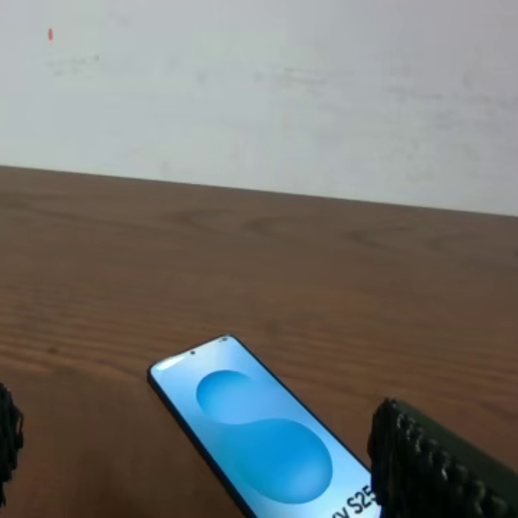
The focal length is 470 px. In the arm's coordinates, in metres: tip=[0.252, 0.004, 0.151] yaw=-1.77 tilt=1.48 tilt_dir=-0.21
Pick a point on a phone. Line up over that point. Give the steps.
Phone: at (288, 472)
Spot straight below the gripper: below the picture
Error right in the picture ≈ 0.066 m
Error up in the picture ≈ 0.097 m
Picture right, in the arm's axes = (cos(yaw), sin(yaw)) = (cos(-1.77), sin(-1.77)) = (-0.198, -0.980)
Picture up, in the arm's axes = (-sin(yaw), cos(yaw)) = (0.980, -0.198)
Move = error right × picture right + error up × picture up = 0.066 × (-0.198, -0.980) + 0.097 × (0.980, -0.198) = (0.082, -0.084) m
Goal = tip + move = (0.252, 0.004) + (0.082, -0.084) = (0.334, -0.080) m
Length of the move = √(0.082² + (-0.084)²) = 0.117 m
Lined up before the move (within 0.02 m)? 0.117 ≥ 0.02, so no
